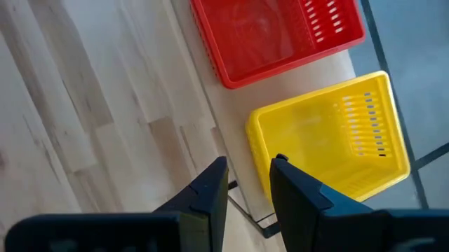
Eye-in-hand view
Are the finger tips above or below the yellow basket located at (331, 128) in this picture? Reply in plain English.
The finger tips appear below the yellow basket located at (331, 128) in the picture.

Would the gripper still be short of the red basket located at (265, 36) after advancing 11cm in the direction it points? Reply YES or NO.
YES

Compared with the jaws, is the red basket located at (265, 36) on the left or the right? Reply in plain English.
Aligning the TCP with the red basket located at (265, 36) requires a shift to the right.

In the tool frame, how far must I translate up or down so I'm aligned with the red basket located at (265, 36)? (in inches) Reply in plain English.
The TCP, moving up or down in the gripper's frame to center on the red basket located at (265, 36), needs to go 2.4in up.

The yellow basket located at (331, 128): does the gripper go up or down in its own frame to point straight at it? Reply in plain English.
In the end effector's frame, pointing straight at the yellow basket located at (331, 128) requires the gripper to move down.

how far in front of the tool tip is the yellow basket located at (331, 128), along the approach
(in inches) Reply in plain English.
The yellow basket located at (331, 128) lies ahead of the gripper tips, along the gripper axis, by 6.3in.

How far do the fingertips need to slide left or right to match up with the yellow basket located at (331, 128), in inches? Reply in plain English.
Laterally, the yellow basket located at (331, 128) lies away from the gripper tips by 4.5in to the right.

